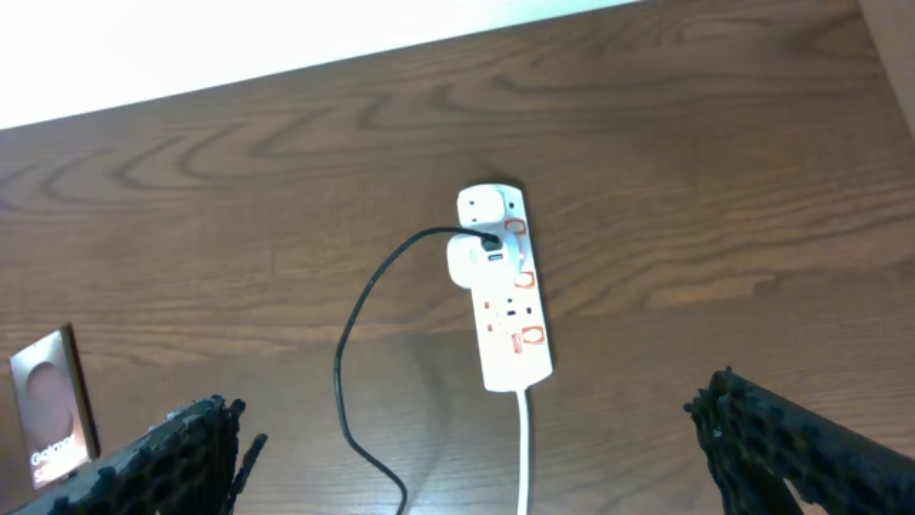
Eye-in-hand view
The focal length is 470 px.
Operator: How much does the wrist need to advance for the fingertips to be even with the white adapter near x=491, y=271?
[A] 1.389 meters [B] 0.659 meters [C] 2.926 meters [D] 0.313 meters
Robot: D
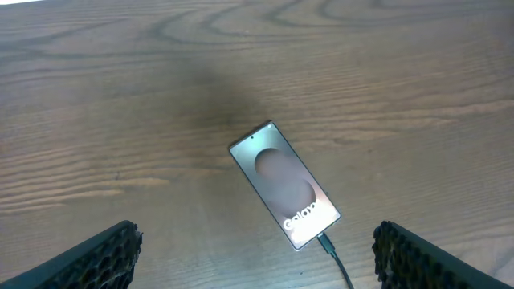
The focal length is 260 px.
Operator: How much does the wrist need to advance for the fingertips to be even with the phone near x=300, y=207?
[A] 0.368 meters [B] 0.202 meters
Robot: B
